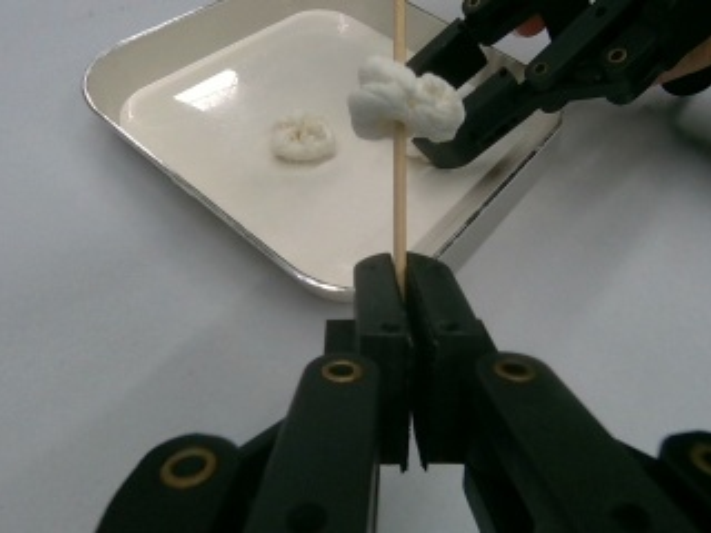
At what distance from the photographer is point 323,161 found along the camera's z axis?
0.189m

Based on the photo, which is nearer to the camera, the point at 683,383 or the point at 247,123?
the point at 683,383

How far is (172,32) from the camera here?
19.9 cm

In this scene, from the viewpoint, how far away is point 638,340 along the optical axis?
0.537 feet

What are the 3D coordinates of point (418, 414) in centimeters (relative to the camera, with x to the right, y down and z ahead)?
(1.0, 2.4, 7.9)

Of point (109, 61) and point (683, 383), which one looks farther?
point (109, 61)

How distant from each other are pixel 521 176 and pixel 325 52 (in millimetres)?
109

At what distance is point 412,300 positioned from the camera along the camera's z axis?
88 mm

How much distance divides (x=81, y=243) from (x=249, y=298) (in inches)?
2.35

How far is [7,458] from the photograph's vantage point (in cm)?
11.9

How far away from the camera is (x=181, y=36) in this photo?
7.99 inches

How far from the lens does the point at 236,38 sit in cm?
22.4

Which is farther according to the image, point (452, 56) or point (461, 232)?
point (452, 56)

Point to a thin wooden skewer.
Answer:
(401,167)

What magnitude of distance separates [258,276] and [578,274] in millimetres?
115

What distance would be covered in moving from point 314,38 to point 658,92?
0.179 metres

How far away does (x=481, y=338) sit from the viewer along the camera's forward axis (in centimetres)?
7.3

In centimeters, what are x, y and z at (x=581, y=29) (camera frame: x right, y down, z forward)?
(7.1, -7.4, 15.2)
